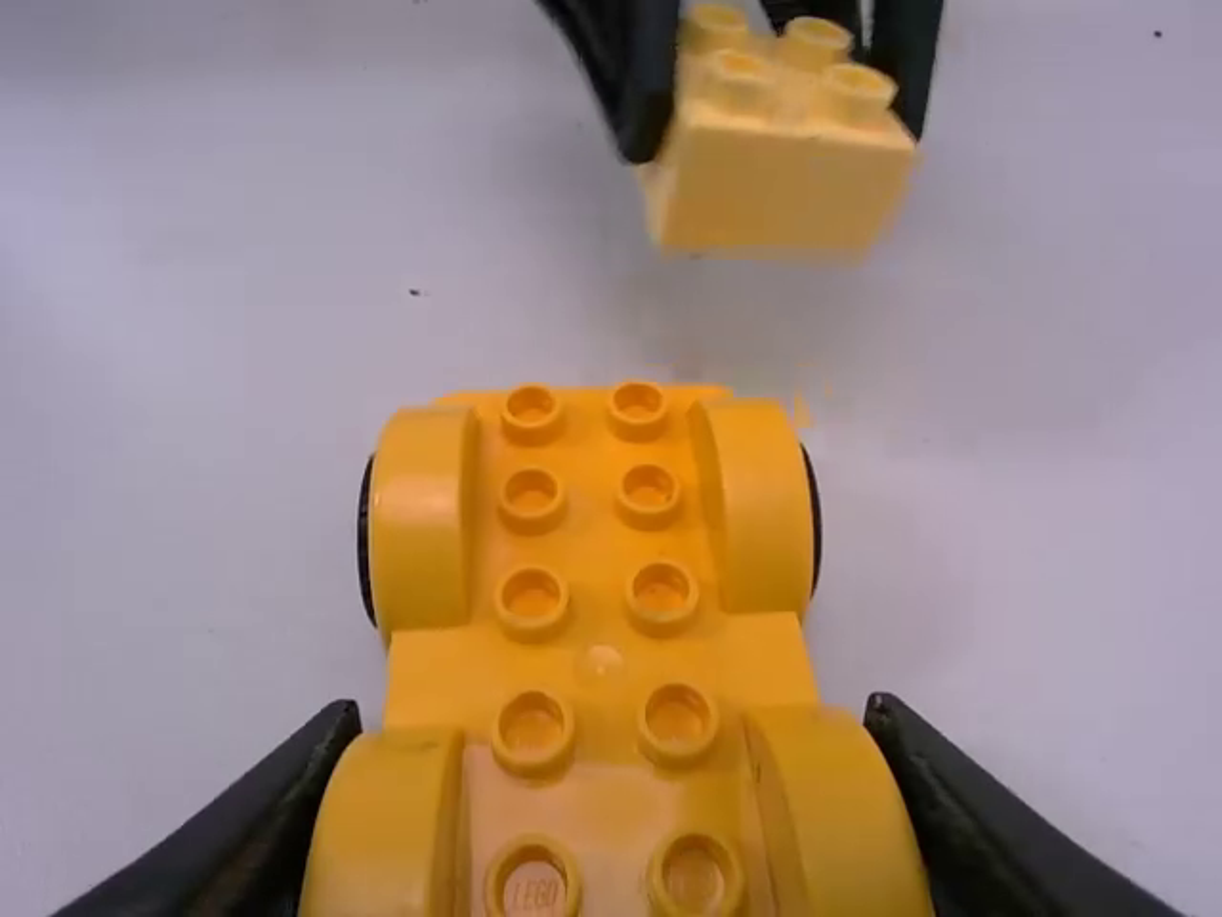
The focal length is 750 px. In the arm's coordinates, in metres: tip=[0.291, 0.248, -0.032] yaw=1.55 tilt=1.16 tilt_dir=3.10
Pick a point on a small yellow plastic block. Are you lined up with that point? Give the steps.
Small yellow plastic block: at (787, 153)
Spot straight below the gripper: (618, 741)
Gap right in the picture ≈ 0.021 m
Gap up in the picture ≈ 0.059 m
Picture right, in the arm's axes = (cos(yaw), sin(yaw)) = (cos(1.55), sin(1.55)) = (0.021, 1.000)
Picture up, in the arm's axes = (-sin(yaw), cos(yaw)) = (-1.000, 0.021)
Move = gap right × picture right + gap up × picture up = 0.021 × (0.021, 1.000) + 0.059 × (-1.000, 0.021) = (-0.059, 0.022) m
Target = tip + move = (0.291, 0.248) + (-0.059, 0.022) = (0.232, 0.270) m
Distance to move = √((-0.059)² + 0.022²) = 0.063 m
Lined up (within 0.02 m)? 0.063 ≥ 0.02, so no
